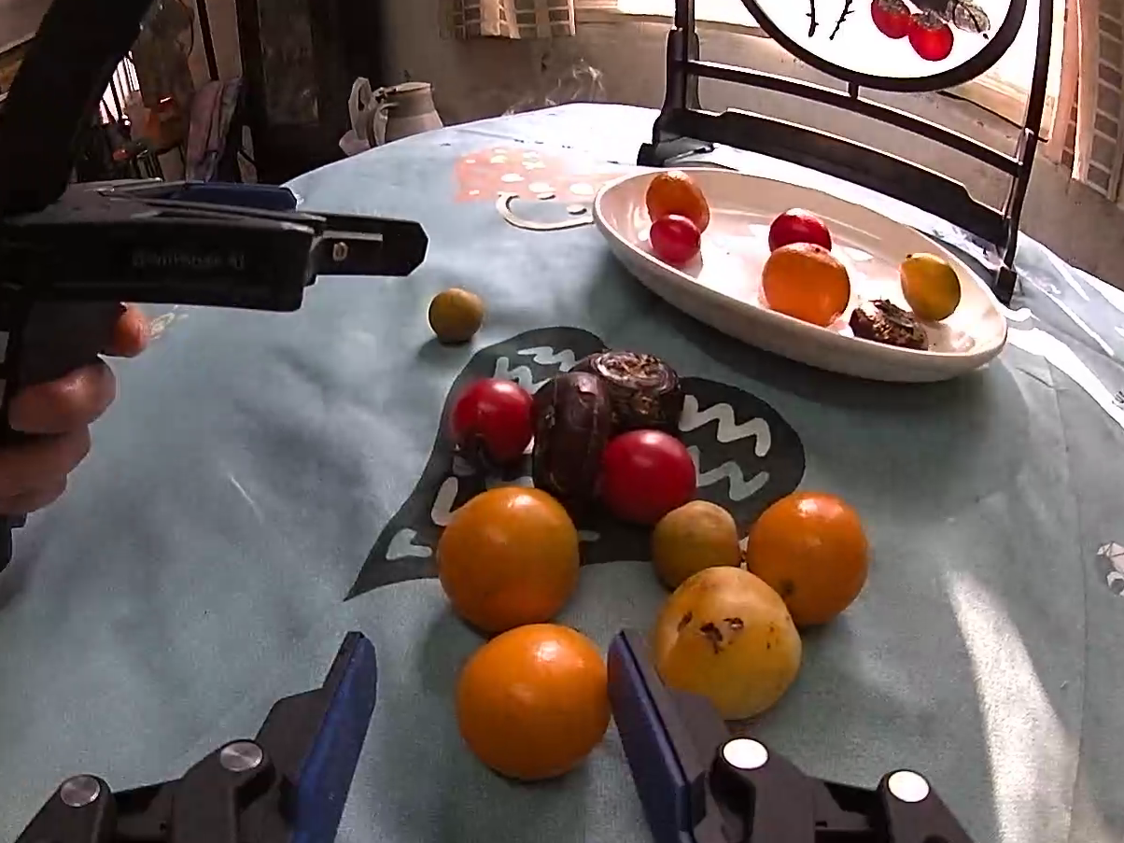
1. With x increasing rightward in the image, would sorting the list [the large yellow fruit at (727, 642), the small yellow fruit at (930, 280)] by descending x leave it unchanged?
no
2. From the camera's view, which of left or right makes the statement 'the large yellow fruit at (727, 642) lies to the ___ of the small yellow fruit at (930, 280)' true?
left
